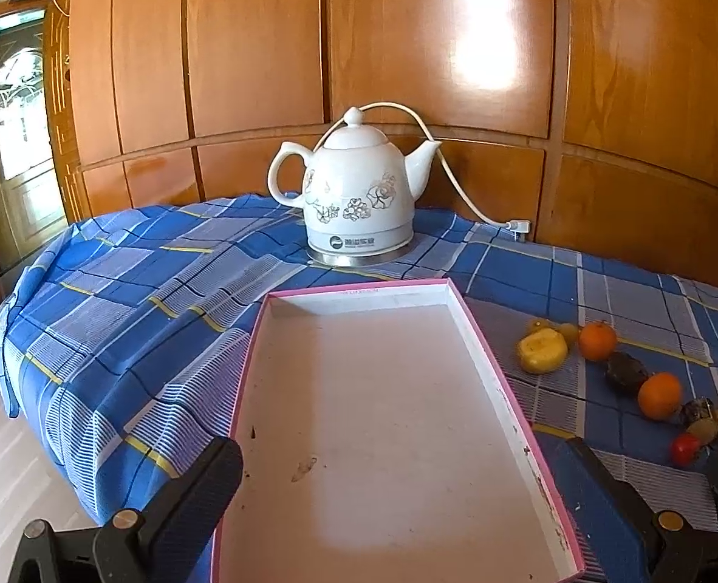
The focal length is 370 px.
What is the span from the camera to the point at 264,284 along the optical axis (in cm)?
44.5

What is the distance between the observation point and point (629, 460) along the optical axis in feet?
0.654

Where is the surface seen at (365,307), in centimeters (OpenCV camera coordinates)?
(0.6, 1.6, 37.9)

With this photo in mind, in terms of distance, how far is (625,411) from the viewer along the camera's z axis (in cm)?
24.1

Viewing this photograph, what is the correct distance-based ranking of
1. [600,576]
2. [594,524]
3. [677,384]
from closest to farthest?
[594,524] → [600,576] → [677,384]

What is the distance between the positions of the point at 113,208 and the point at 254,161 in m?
0.719

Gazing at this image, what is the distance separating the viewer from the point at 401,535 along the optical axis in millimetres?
177

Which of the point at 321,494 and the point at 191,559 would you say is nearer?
the point at 191,559

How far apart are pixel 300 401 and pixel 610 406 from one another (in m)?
0.255

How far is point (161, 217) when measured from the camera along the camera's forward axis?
756 mm

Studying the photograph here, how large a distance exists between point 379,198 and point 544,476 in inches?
13.85

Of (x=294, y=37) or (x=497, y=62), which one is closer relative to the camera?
(x=497, y=62)

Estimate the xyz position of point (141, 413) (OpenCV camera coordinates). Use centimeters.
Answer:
(-19.2, 9.9, 27.3)

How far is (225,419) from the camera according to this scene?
0.870 ft

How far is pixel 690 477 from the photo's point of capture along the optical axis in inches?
6.72

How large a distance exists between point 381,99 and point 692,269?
0.589 metres

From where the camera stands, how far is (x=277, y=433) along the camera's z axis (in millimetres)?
250
